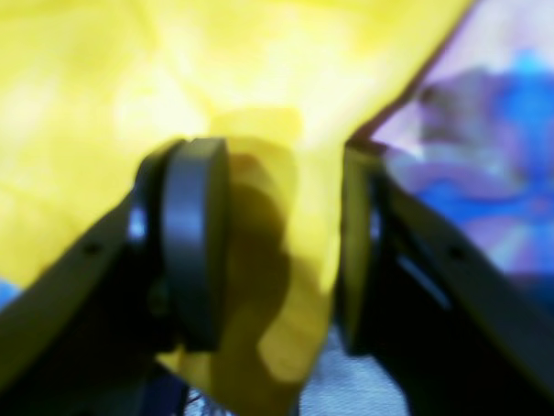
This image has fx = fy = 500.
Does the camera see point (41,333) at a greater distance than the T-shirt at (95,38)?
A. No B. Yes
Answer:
A. No
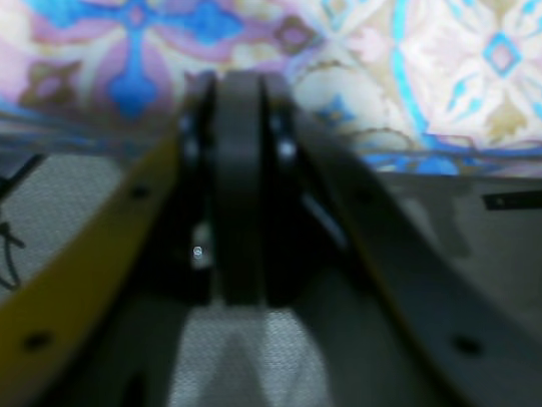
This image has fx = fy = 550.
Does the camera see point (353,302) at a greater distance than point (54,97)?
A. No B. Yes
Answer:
A. No
